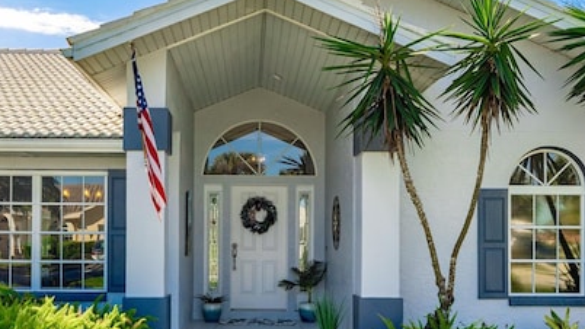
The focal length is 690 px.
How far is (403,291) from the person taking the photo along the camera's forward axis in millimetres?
8812

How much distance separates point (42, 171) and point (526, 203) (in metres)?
6.40

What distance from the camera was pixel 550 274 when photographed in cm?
909

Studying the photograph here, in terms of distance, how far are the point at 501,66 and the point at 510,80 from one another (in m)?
0.16

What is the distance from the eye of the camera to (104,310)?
7044 mm

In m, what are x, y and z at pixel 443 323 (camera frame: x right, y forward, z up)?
(1.40, 6.59, -1.49)

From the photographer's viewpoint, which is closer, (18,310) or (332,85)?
(18,310)

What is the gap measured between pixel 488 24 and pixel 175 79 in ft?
12.1

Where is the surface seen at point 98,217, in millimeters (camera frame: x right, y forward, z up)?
(-2704, 9409, -740)

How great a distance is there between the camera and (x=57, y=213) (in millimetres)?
9296

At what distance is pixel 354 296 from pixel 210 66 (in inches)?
135

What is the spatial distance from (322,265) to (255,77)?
3.27 metres

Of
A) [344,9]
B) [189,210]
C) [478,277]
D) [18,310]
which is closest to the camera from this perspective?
[18,310]

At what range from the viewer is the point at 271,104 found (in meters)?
11.5

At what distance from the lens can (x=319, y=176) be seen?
11.6 metres

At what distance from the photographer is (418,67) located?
7536 millimetres

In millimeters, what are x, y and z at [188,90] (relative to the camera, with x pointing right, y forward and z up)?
(-1474, 9686, 1041)

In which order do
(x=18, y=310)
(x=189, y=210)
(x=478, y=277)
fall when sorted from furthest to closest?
1. (x=189, y=210)
2. (x=478, y=277)
3. (x=18, y=310)

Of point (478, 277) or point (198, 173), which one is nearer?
point (478, 277)

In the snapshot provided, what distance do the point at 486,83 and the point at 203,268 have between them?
6.19m

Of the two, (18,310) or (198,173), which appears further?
(198,173)

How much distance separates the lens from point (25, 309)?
19.8ft

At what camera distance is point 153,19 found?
7.03 meters
